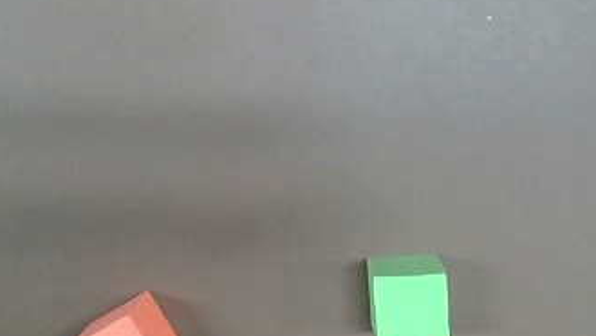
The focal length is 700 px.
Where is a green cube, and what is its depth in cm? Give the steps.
Location: (409, 300)
Opposite edges: (368, 304), (449, 298)
Size in pixels = sqrt((449 - 368)^2 + (304 - 298)^2) = 81 px
Physical size: about 6.4 cm
Distance from the camera = focal length * physical size / size in pixels = 700 * 6.4 / 81 = 55.3 cm
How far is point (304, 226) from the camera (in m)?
0.61
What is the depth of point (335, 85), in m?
0.59
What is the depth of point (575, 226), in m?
0.61
